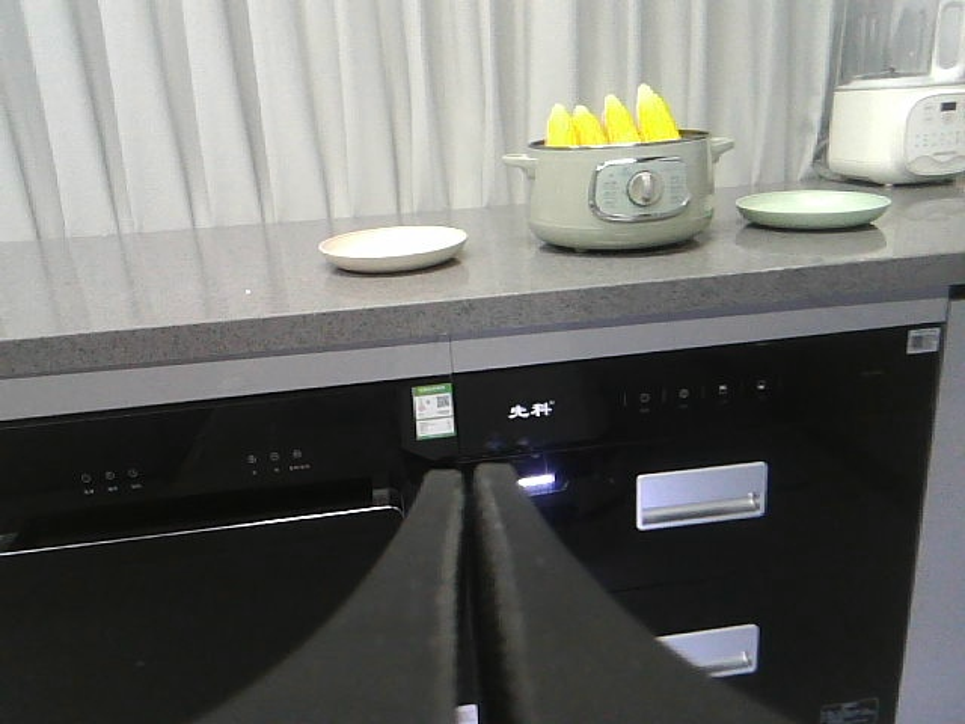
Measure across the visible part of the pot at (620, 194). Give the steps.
Actual size ~ 12.3 cm
Edges: (617, 145), (625, 248)
Size in the image = sqrt((625 - 617)**2 + (248 - 145)**2) = 103 px
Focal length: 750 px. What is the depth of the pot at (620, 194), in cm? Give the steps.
Depth = focal length * actual size / size in the image = 750 * 12.3 / 103 = 89.6 cm
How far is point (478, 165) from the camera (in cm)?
139.2
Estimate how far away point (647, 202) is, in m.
0.887
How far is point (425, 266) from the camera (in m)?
0.925
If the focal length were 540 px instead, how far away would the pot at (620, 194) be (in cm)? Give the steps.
Depth = focal length * actual size / size in the image = 540 * 12.3 / 103 = 64.5 cm
